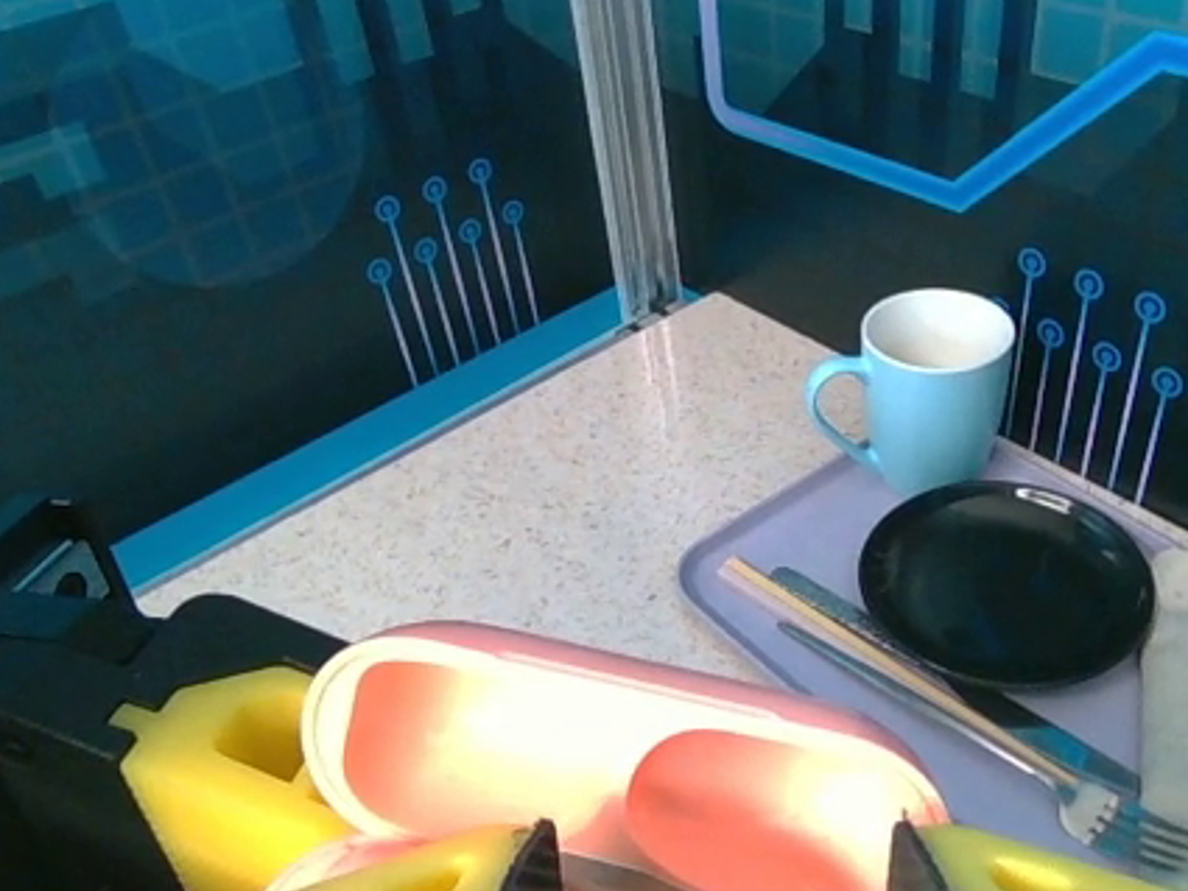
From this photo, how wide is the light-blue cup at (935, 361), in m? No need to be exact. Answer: 0.12 metres
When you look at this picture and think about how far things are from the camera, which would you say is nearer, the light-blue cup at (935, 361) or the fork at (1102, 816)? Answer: the fork
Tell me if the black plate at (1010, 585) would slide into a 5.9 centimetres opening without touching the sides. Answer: no
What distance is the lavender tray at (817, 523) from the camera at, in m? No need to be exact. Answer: 0.64 metres
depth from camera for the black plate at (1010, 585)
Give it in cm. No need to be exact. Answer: 58 centimetres
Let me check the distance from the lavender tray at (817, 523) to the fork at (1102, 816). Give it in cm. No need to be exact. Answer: 23 centimetres
